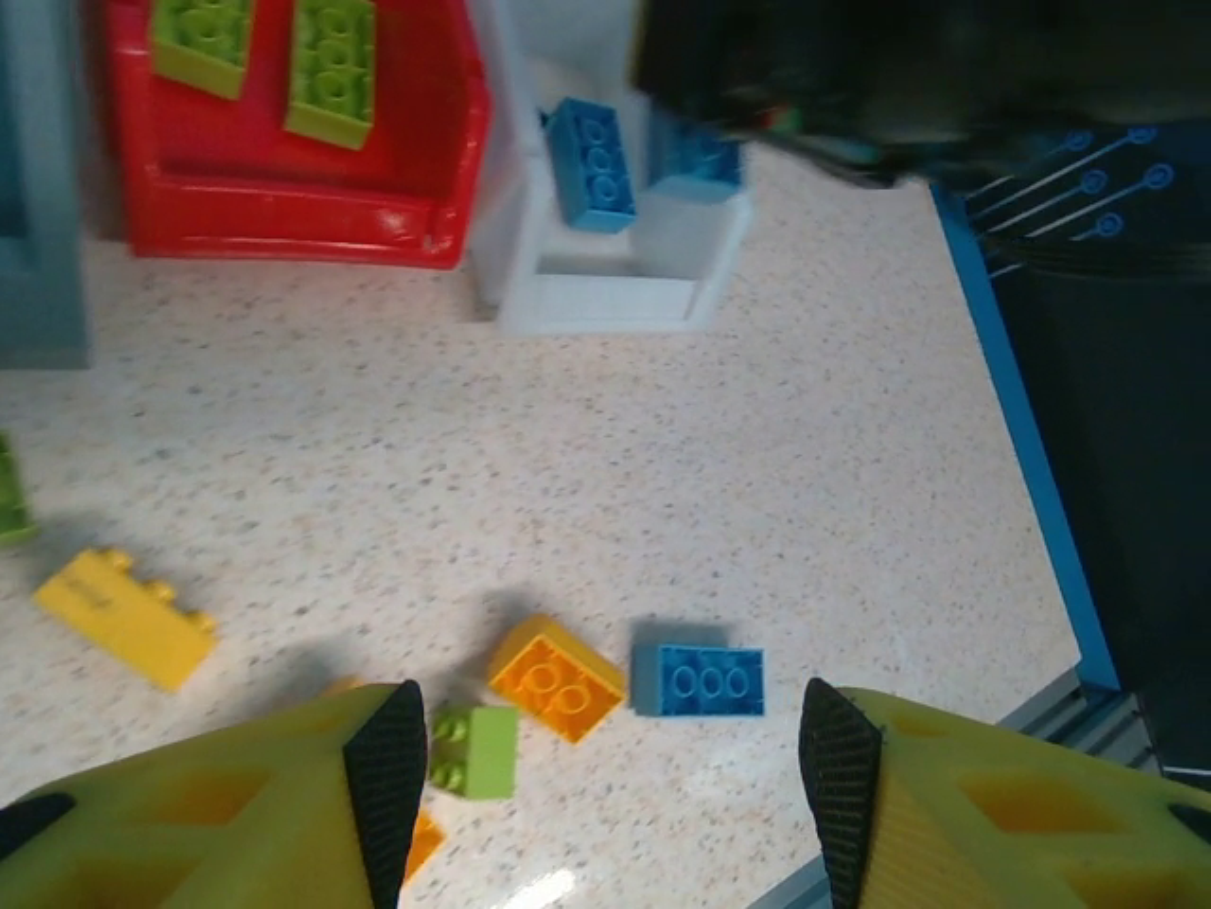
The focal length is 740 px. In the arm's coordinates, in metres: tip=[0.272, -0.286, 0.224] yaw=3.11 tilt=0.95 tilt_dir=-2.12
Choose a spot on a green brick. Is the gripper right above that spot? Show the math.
Green brick: pixel (330, 108)
Where the gripper would land: (277, 700)
Offset right in the picture ≈ -0.016 m (measured parallel to the ground, though from here the point appears right of the landing spot)
Offset up in the picture ≈ 0.234 m
Picture right, in the arm's axes = (cos(yaw), sin(yaw)) = (cos(3.11), sin(3.11)) = (-1.000, 0.032)
Picture up, in the arm's axes = (-sin(yaw), cos(yaw)) = (-0.032, -1.000)
Move = offset right × picture right + offset up × picture up = -0.016 × (-1.000, 0.032) + 0.234 × (-0.032, -1.000) = (0.009, -0.235) m
New position = tip + move = (0.272, -0.286) + (0.009, -0.235) = (0.281, -0.521) m
Length of the move = √(0.009² + (-0.235)²) = 0.235 m
Lined up (within 0.02 m)? 0.235 ≥ 0.02, so no
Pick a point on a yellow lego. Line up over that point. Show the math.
Yellow lego: pixel (127, 616)
Where the gripper would land: (277, 700)
Offset right in the picture ≈ -0.051 m
Offset up in the picture ≈ 0.023 m
Picture right, in the arm's axes = (cos(yaw), sin(yaw)) = (cos(3.11), sin(3.11)) = (-1.000, 0.032)
Picture up, in the arm's axes = (-sin(yaw), cos(yaw)) = (-0.032, -1.000)
Move = offset right × picture right + offset up × picture up = -0.051 × (-1.000, 0.032) + 0.023 × (-0.032, -1.000) = (0.050, -0.025) m
New position = tip + move = (0.272, -0.286) + (0.050, -0.025) = (0.322, -0.311) m
Length of the move = √(0.050² + (-0.025)²) = 0.056 m
Lined up before moving (within 0.02 m)? 0.056 ≥ 0.02, so no
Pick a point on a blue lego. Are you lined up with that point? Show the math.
Blue lego: pixel (595, 194)
Where the gripper would land: (277, 700)
Offset right in the picture ≈ 0.111 m
Offset up in the picture ≈ 0.242 m
Picture right, in the arm's axes = (cos(yaw), sin(yaw)) = (cos(3.11), sin(3.11)) = (-1.000, 0.032)
Picture up, in the arm's axes = (-sin(yaw), cos(yaw)) = (-0.032, -1.000)
Move = offset right × picture right + offset up × picture up = 0.111 × (-1.000, 0.032) + 0.242 × (-0.032, -1.000) = (-0.119, -0.238) m
New position = tip + move = (0.272, -0.286) + (-0.119, -0.238) = (0.153, -0.524) m
Length of the move = √((-0.119)² + (-0.238)²) = 0.266 m
Lined up (within 0.02 m)? 0.266 ≥ 0.02, so no
